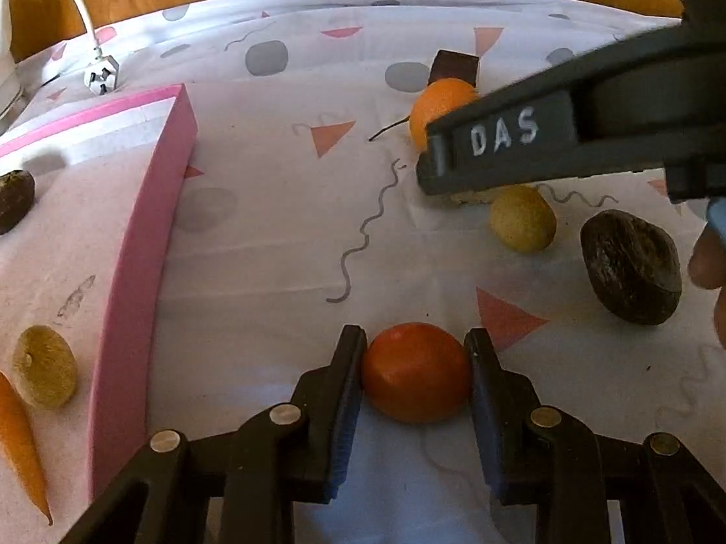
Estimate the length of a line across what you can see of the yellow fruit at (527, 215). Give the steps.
Actual size ~ 2.2 cm
Opposite edges: (502, 241), (543, 199)
Size in pixels = sqrt((543 - 502)**2 + (241 - 199)**2) = 59 px
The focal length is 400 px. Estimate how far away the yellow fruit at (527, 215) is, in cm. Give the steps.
Depth = focal length * actual size / size in pixels = 400 * 2.2 / 59 = 14.9 cm
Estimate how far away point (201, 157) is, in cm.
18.6
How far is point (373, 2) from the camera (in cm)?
36.3
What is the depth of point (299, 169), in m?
0.18
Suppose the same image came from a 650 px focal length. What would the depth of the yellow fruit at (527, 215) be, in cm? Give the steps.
Depth = focal length * actual size / size in pixels = 650 * 2.2 / 59 = 24.2 cm
